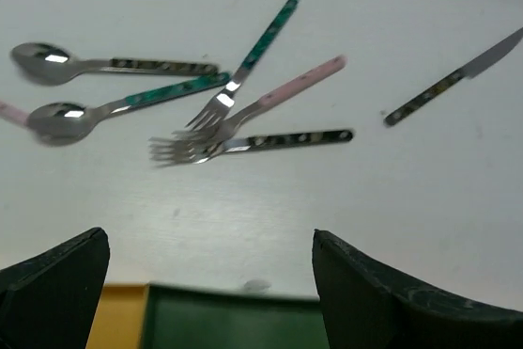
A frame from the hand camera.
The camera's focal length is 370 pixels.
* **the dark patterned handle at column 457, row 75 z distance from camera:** 16 in
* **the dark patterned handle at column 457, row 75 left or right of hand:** right
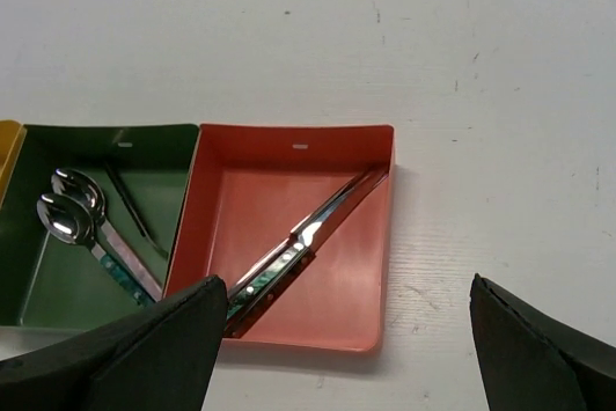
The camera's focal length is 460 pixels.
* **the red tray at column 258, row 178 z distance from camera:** 19 in
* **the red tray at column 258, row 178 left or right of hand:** left
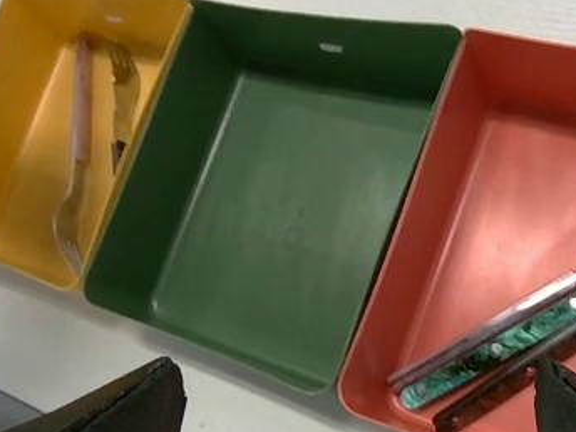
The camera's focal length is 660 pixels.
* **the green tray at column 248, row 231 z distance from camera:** 17 in
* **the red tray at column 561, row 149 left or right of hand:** right
